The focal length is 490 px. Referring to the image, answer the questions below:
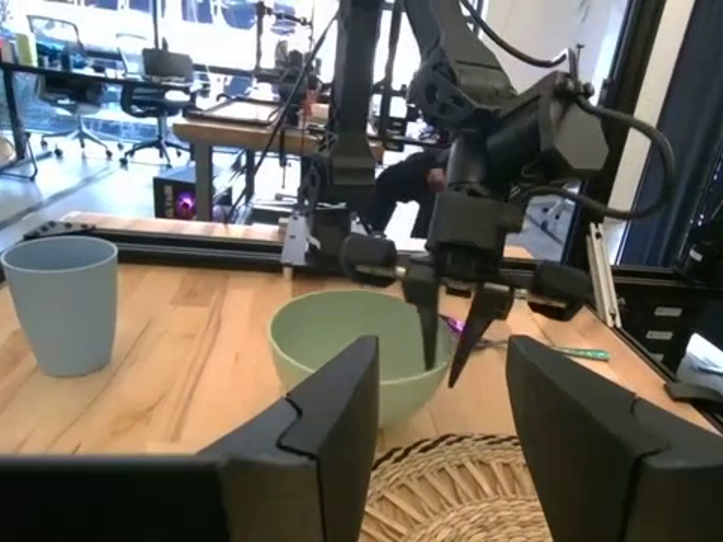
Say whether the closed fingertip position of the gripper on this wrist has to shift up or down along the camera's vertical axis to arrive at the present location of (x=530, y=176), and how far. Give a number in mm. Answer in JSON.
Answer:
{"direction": "up", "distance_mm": 90}

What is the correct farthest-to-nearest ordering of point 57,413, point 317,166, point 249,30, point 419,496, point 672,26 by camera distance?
point 249,30 → point 672,26 → point 317,166 → point 57,413 → point 419,496

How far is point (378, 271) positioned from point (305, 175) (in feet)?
0.95

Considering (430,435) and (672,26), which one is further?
(672,26)

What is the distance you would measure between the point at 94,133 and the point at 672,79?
4.31 m

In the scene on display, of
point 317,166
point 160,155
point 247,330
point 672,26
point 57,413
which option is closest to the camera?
point 57,413

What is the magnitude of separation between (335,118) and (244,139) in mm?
1408

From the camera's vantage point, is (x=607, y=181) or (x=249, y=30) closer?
(x=607, y=181)

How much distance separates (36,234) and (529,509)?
0.68m

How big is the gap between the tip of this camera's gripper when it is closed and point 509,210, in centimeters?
27.0

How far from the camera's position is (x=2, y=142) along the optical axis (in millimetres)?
3854

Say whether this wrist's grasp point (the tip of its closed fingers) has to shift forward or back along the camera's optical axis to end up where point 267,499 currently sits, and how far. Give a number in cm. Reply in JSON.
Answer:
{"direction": "back", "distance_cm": 6.6}

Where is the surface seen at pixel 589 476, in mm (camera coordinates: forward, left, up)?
(67, -33, -30)

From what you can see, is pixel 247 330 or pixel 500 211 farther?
pixel 247 330

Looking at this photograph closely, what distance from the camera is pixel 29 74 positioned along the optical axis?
385.2 centimetres

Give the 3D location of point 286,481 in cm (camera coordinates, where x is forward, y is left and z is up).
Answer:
(4.7, 0.7, -2.0)

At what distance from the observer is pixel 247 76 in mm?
3964

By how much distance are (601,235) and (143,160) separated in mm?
4571

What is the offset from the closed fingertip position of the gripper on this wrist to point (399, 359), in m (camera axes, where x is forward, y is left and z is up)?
(0.347, -0.017, -0.062)

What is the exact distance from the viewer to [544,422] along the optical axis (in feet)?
0.27

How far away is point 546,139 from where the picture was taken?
1.083ft

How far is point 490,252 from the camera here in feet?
1.16

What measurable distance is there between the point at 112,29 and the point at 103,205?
1463mm

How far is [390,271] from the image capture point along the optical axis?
1.308 feet

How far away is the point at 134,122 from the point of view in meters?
4.21

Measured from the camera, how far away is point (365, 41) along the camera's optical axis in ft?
1.81

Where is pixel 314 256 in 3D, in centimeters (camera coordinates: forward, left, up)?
(68.1, 6.3, 2.0)
